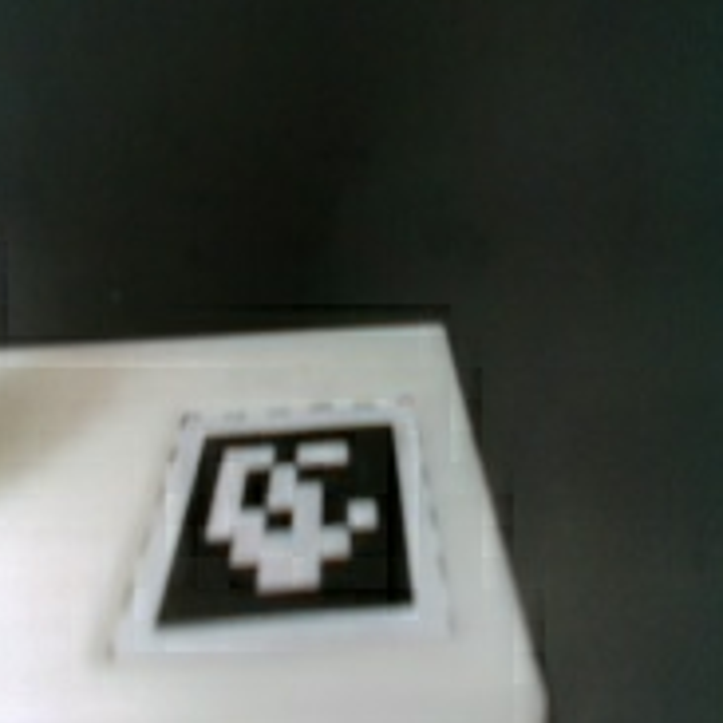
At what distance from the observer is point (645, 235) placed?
0.133 m

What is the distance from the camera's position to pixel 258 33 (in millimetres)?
122

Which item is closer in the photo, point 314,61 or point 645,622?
point 314,61

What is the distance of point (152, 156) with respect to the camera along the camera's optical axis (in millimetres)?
125

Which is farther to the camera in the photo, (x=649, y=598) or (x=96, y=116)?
(x=649, y=598)

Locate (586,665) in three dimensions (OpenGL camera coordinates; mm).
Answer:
(55, -42, -152)

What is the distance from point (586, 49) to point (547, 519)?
2.32 inches

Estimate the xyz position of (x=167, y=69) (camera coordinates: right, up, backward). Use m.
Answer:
(-0.038, 0.032, -0.122)

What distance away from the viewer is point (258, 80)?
124mm

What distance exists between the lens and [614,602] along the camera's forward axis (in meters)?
0.149

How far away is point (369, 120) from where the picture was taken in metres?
0.126

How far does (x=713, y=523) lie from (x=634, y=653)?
25 mm

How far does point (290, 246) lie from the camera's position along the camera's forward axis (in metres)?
0.130

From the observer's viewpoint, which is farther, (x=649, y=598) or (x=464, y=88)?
(x=649, y=598)

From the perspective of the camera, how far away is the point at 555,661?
5.94 inches

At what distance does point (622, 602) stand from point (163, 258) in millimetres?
114

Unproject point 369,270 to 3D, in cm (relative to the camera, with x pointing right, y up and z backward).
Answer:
(0.2, 1.1, -13.2)

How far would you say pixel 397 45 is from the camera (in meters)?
0.123

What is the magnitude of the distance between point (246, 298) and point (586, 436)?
3.04 inches

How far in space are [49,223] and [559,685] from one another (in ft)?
0.423

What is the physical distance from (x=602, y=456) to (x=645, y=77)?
4.7 cm
